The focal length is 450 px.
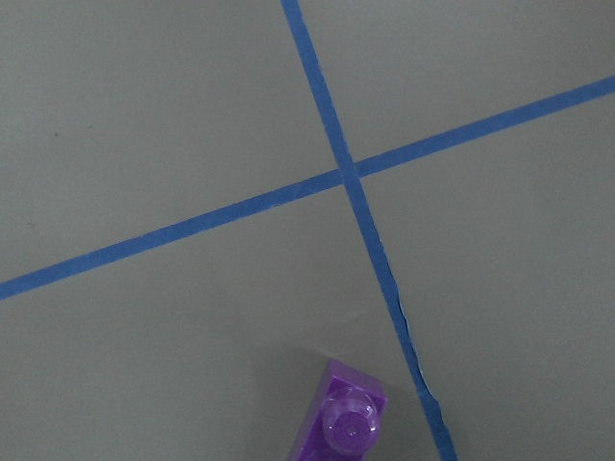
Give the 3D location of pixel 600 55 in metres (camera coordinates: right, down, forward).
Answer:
(0.181, -0.110, 0.274)

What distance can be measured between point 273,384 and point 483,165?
0.183 meters

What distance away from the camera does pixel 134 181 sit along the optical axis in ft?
0.901

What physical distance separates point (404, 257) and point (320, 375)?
86mm

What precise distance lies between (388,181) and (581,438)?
18.8cm

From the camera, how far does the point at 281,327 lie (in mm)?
267

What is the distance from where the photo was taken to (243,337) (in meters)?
0.268

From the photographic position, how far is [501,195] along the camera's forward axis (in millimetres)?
270

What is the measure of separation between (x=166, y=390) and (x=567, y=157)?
0.917ft

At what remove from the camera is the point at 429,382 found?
0.866 feet

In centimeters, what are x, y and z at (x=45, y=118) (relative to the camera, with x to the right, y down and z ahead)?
(-16.4, -7.2, 27.8)

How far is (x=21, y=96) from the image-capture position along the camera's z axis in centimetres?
27.9

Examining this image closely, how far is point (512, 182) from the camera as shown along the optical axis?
270mm

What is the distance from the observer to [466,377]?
0.865 feet

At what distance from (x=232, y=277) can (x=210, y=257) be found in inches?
0.68

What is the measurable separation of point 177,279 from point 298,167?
0.329ft

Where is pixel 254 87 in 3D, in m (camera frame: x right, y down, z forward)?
(-0.033, -0.090, 0.277)

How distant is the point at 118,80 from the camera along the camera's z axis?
27.9 centimetres
